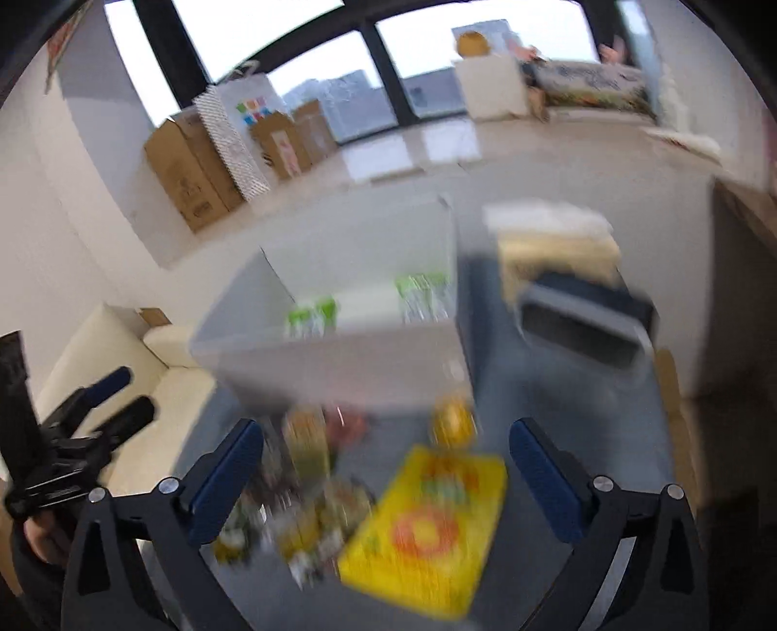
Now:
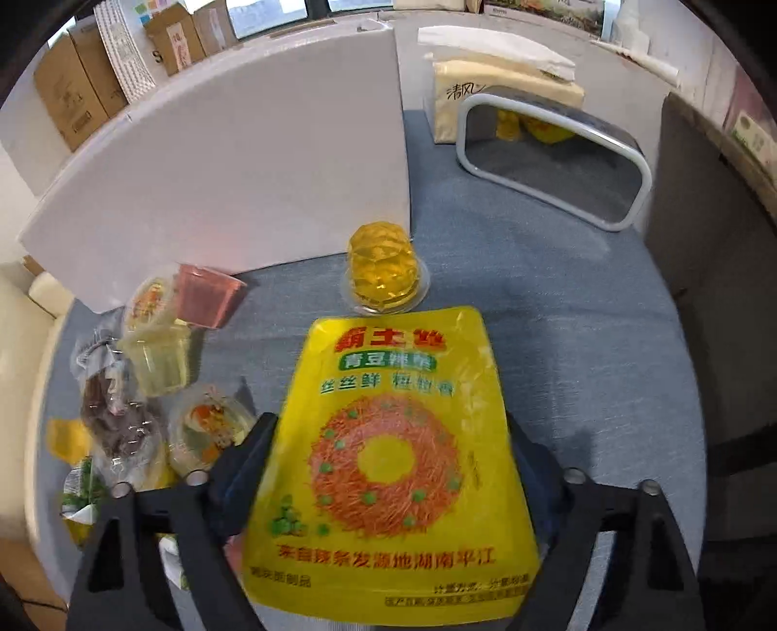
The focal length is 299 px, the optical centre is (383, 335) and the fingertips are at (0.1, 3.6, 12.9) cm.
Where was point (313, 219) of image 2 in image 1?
[412, 391]
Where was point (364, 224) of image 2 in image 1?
[444, 395]
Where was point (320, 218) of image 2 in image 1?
[417, 391]
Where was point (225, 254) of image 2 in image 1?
[353, 395]
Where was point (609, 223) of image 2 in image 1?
[622, 385]
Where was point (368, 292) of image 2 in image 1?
[443, 438]
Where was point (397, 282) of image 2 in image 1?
[459, 435]
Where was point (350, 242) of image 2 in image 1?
[434, 410]
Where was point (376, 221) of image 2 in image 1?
[450, 394]
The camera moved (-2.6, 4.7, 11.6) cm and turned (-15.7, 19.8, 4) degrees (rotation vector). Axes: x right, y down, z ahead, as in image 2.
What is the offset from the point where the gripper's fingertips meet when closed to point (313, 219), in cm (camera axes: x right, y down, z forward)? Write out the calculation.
Match in image 1: (412, 391)
Lens distortion: too large to triangulate
Depth ≈ 14.1 cm
Right of the camera ≈ -3.5 cm
Down from the camera ≈ -5.9 cm
From the fingertips = (right, down, depth) - fingertips = (-3.5, -5.9, 14.1) - (0.1, 3.6, 12.9) = (-3.6, -9.5, 1.2) cm
Is that point where the fingertips would close? no
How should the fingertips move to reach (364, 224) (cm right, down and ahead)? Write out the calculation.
Match in image 1: (444, 395)
Lens distortion: too large to triangulate
Depth ≈ 14.8 cm
Right of the camera ≈ -1.0 cm
Down from the camera ≈ -5.8 cm
From the fingertips = (right, down, depth) - fingertips = (-1.0, -5.8, 14.8) - (0.1, 3.6, 12.9) = (-1.1, -9.4, 1.9) cm
Is that point where the fingertips would close? no
